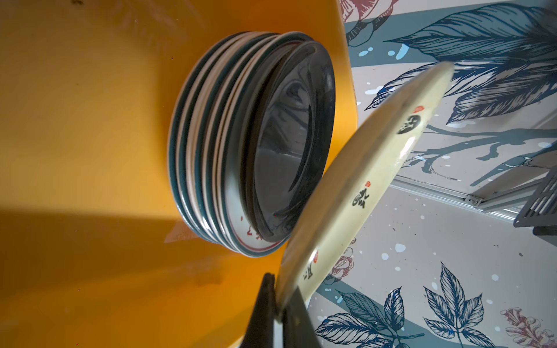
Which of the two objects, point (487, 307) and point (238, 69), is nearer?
point (238, 69)

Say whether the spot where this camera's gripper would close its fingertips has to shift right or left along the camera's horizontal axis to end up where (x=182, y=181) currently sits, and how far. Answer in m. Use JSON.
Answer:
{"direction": "left", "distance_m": 0.058}

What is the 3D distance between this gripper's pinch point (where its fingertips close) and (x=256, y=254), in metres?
0.07

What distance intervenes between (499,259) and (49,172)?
0.98 metres

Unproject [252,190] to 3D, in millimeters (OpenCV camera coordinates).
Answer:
(-15, 12, 118)

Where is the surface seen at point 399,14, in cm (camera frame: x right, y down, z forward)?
(15.7, -18.7, 25.1)

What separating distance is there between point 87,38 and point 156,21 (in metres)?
0.04

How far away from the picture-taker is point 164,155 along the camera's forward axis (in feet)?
0.44

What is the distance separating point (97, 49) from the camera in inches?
3.72

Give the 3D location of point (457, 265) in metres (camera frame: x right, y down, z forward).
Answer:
(0.590, 0.294, 0.642)

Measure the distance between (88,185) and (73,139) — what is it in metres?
0.02

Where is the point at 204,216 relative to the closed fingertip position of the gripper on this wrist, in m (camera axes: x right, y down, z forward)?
(-0.047, -0.022, 0.034)

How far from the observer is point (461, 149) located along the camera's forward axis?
18.61 inches

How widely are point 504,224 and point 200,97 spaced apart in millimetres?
946

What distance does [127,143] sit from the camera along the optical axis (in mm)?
115

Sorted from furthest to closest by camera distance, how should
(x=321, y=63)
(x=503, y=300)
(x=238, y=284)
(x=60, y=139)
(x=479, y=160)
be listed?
(x=503, y=300) → (x=479, y=160) → (x=238, y=284) → (x=321, y=63) → (x=60, y=139)

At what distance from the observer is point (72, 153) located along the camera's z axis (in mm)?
96

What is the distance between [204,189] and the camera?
11.7 centimetres

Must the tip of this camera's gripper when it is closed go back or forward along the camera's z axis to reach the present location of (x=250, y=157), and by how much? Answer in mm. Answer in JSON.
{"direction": "forward", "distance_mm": 18}

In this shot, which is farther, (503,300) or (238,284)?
(503,300)

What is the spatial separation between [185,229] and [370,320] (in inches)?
32.14

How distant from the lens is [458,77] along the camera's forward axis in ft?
1.00

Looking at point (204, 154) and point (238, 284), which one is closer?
point (204, 154)

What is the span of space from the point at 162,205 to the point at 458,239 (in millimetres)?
889

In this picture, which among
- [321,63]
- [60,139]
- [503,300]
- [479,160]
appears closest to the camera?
[60,139]

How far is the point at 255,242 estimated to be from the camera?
16.2 centimetres

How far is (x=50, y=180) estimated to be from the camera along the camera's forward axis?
92mm
